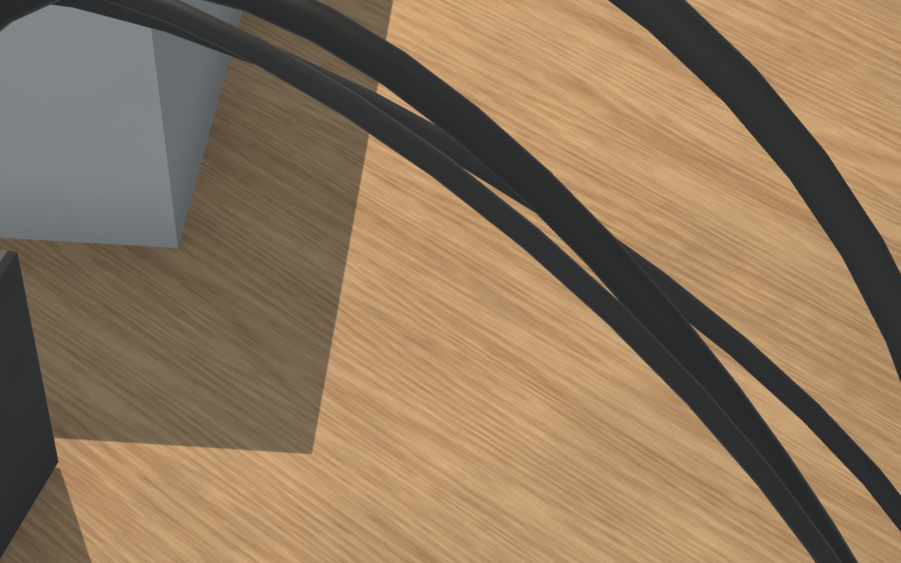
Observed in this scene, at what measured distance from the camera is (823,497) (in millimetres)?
694

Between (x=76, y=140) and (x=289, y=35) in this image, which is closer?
(x=76, y=140)

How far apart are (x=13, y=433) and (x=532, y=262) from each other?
0.224 m

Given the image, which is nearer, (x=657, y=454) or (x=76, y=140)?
(x=657, y=454)

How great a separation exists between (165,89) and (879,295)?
1.130 feet

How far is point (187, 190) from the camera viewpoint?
0.802 metres

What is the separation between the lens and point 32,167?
767 mm

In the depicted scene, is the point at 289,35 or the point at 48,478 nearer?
the point at 48,478

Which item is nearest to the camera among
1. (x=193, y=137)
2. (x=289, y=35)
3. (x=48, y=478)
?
(x=48, y=478)

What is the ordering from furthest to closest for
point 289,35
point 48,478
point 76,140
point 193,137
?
point 289,35 → point 193,137 → point 76,140 → point 48,478

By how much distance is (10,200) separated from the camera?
2.557 feet

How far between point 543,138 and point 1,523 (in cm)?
29.4

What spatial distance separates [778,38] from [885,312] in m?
0.421

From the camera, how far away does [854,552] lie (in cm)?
67.6

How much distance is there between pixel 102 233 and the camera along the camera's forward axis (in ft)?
2.582

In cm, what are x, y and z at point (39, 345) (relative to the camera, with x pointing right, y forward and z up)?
(-15.5, 74.8, -2.4)

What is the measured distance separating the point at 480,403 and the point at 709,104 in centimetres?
20.5

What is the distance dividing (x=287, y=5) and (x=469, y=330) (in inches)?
12.31

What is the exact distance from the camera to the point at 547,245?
1.382 ft

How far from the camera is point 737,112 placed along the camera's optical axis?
1.524 feet

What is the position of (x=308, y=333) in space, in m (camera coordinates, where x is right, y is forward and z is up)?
(-0.054, 0.754, -0.020)

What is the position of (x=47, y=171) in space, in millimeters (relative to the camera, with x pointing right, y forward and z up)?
(-156, 767, 43)

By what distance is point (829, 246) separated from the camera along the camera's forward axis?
791 mm
